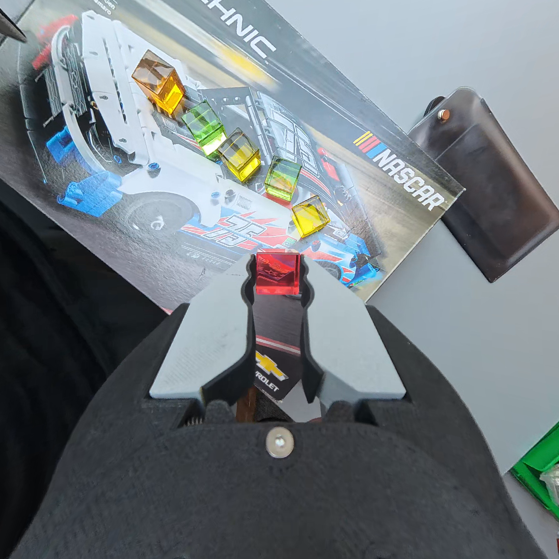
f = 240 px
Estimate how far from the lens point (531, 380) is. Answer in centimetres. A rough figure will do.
31 centimetres
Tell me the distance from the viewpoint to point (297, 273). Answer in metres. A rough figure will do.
0.14 metres
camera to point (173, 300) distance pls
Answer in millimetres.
214 millimetres
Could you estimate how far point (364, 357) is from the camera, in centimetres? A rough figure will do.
7 centimetres
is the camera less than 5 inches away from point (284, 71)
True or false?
false
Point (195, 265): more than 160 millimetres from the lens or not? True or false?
true
